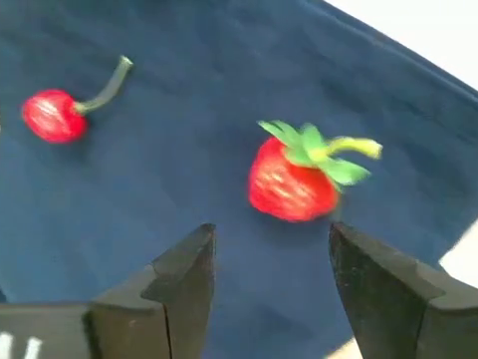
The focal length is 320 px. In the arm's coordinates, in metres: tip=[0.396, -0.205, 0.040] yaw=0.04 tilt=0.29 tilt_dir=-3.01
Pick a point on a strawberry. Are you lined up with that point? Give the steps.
Strawberry: at (292, 184)
Where the gripper would land: (283, 218)
Offset right in the picture ≈ 0.002 m
Offset up in the picture ≈ 0.014 m
Picture right, in the arm's axes = (cos(yaw), sin(yaw)) = (cos(0.04), sin(0.04)) = (0.999, 0.040)
Picture up, in the arm's axes = (-sin(yaw), cos(yaw)) = (-0.040, 0.999)
Move = offset right × picture right + offset up × picture up = 0.002 × (0.999, 0.040) + 0.014 × (-0.040, 0.999) = (0.001, 0.014) m
Goal = tip + move = (0.396, -0.205) + (0.001, 0.014) = (0.397, -0.191) m
Length of the move = √(0.001² + 0.014²) = 0.014 m
Lined up (within 0.02 m)? 0.014 < 0.02, so yes
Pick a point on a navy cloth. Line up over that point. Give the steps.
Navy cloth: at (170, 150)
Where the gripper would land: (283, 218)
Offset right in the picture ≈ -0.056 m
Offset up in the picture ≈ 0.015 m
Picture right, in the arm's axes = (cos(yaw), sin(yaw)) = (cos(0.04), sin(0.04)) = (0.999, 0.040)
Picture up, in the arm's axes = (-sin(yaw), cos(yaw)) = (-0.040, 0.999)
Move = offset right × picture right + offset up × picture up = -0.056 × (0.999, 0.040) + 0.015 × (-0.040, 0.999) = (-0.057, 0.013) m
Goal = tip + move = (0.396, -0.205) + (-0.057, 0.013) = (0.339, -0.192) m
Length of the move = √((-0.057)² + 0.013²) = 0.058 m
Already lined up (within 0.02 m)? 0.058 ≥ 0.02, so no
